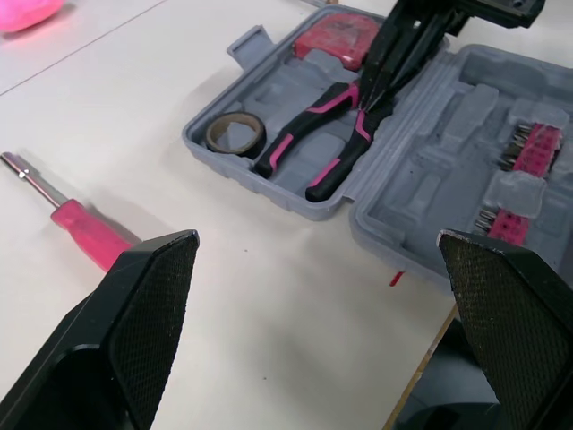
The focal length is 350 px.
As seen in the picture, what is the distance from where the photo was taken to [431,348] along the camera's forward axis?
167 millimetres

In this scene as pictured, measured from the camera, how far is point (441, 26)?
0.225 m

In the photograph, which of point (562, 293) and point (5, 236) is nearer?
point (562, 293)

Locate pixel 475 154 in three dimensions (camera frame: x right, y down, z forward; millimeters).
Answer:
(121, -39, 222)

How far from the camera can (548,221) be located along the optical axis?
0.636ft

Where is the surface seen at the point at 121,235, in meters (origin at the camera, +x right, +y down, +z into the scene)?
(-0.102, 0.013, 0.212)

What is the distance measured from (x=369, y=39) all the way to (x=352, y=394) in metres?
0.259

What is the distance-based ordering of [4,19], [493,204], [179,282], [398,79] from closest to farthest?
[179,282], [493,204], [398,79], [4,19]

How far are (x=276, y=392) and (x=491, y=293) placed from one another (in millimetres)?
117

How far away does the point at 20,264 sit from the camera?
0.669 feet

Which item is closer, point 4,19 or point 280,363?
point 280,363

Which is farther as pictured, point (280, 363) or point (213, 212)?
point (213, 212)

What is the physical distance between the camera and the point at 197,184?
22.9cm

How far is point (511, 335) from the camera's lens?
0.069 meters

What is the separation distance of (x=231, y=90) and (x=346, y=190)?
0.128 meters

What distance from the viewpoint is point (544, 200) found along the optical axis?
0.201 meters

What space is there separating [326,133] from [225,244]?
0.105 m

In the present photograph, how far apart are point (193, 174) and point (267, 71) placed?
11.1cm

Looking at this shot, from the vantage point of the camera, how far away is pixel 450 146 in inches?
8.88

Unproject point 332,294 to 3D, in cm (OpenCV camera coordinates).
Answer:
(2.4, 4.2, 18.3)

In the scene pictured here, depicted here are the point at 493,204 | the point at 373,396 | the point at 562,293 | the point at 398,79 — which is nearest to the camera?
the point at 562,293

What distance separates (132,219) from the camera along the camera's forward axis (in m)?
0.218

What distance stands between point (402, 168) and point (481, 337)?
0.497 ft
